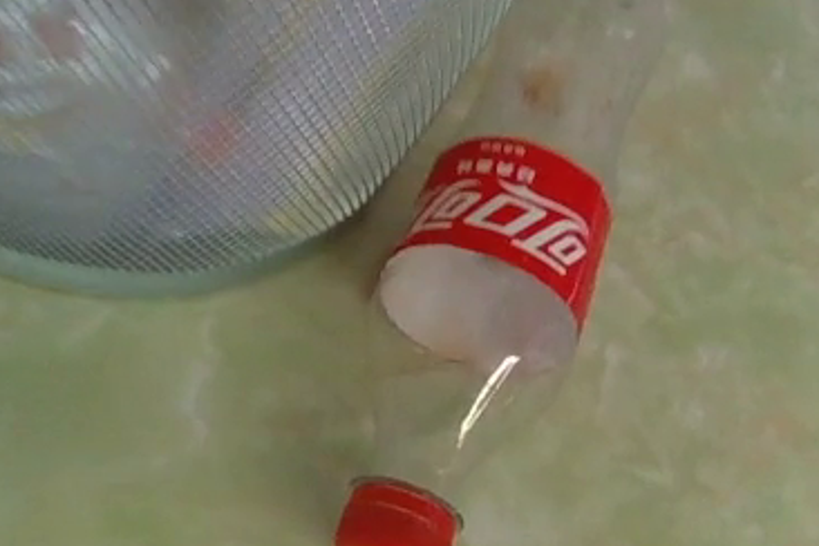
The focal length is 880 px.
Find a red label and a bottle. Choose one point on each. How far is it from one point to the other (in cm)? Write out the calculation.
Red label: at (511, 200), depth ≈ 25.3 cm
Bottle: at (491, 278), depth ≈ 24.7 cm
Gap across the image ≈ 2.4 cm
Depth gap = 25.3 − 24.7 = 0.6 cm
Distance = √(gap across the image² + depth gap²) = √(2.4² + 0.6²) = 2.5 cm
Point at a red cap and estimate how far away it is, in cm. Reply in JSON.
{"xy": [394, 535], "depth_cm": 22.3}
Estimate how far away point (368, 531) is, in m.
0.225
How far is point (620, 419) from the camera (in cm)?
30.4
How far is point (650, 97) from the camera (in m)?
0.380
